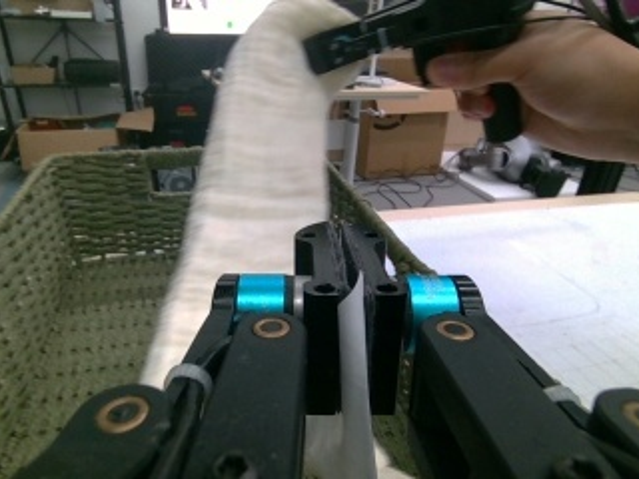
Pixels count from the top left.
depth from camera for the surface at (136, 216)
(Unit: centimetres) about 43.5cm
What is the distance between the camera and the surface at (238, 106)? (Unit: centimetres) about 25.3cm
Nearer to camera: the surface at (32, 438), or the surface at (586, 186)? the surface at (32, 438)
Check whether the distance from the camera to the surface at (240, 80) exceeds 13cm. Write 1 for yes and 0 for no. 1
